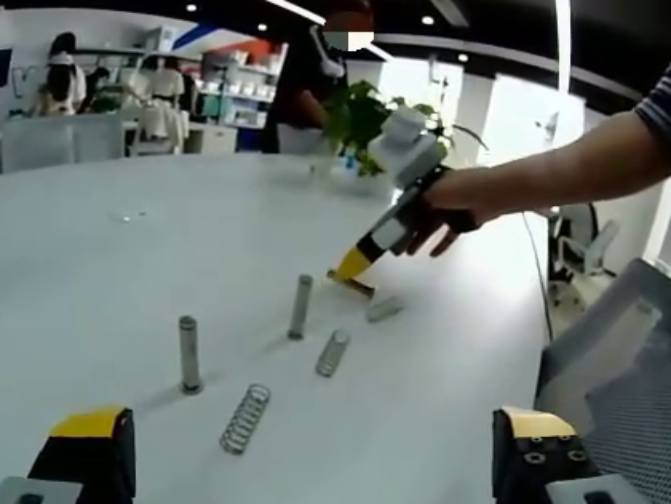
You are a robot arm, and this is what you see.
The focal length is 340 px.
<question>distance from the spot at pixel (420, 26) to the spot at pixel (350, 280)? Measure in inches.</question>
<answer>About 171.5 in apart.</answer>
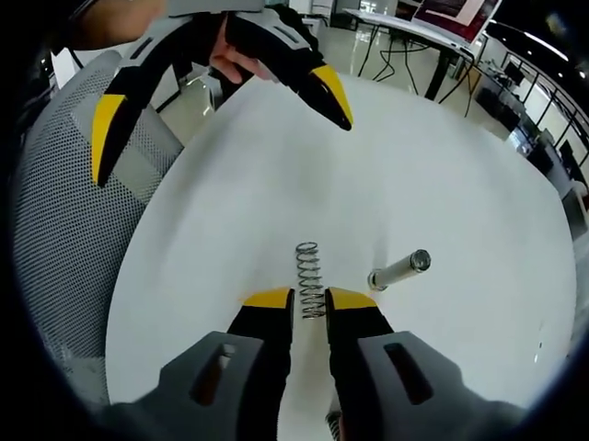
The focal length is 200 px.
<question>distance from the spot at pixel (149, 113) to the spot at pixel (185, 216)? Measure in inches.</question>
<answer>About 5.1 in apart.</answer>
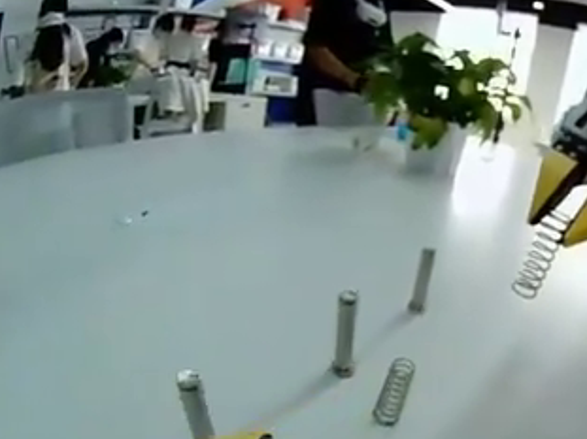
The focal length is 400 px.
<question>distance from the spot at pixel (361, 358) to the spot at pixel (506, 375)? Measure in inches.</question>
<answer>About 4.2 in apart.</answer>
